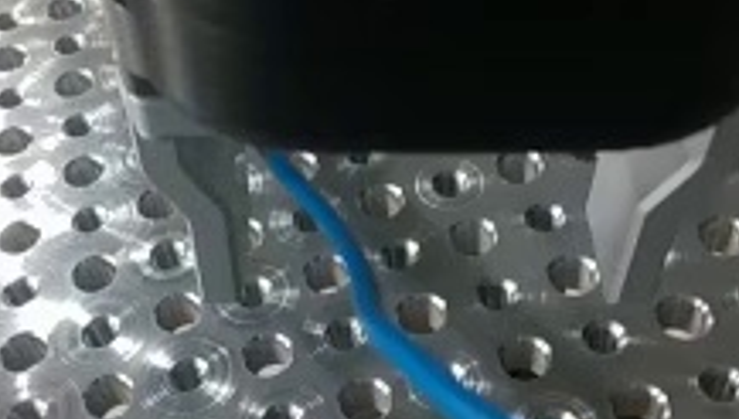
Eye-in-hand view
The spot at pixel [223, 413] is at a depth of 6.8 inches.
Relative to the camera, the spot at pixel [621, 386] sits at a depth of 6.7 inches.
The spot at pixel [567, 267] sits 7.4 inches from the camera.
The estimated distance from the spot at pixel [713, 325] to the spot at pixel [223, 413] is 3.3 inches.
